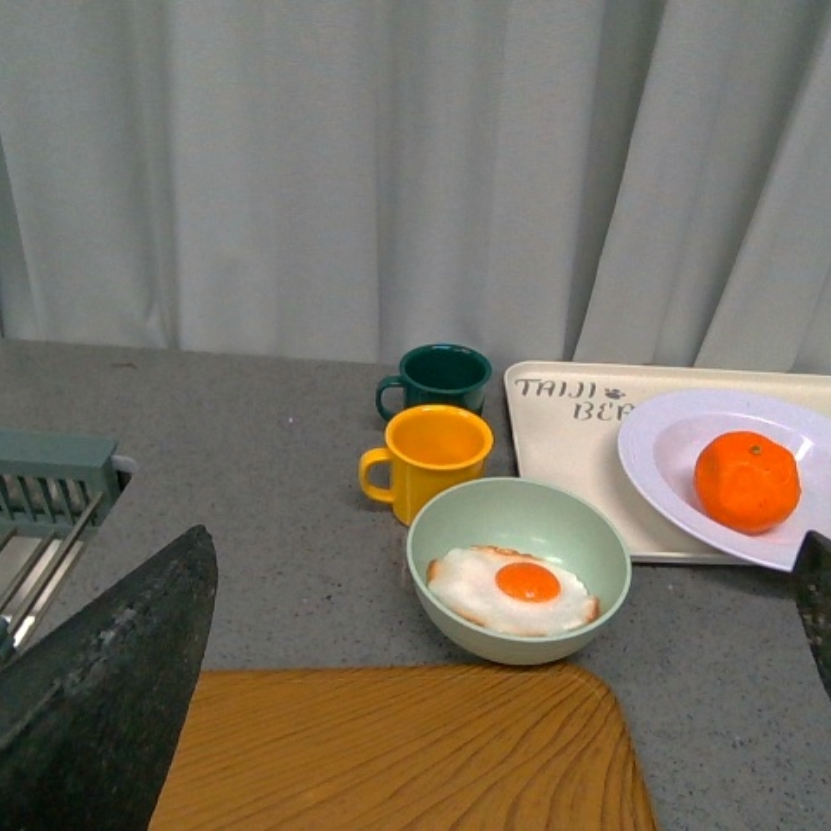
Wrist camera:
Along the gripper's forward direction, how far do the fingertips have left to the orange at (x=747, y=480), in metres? 0.327 metres.
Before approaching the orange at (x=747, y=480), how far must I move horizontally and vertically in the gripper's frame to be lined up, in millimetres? Right by 213 millimetres / down by 213 millimetres.
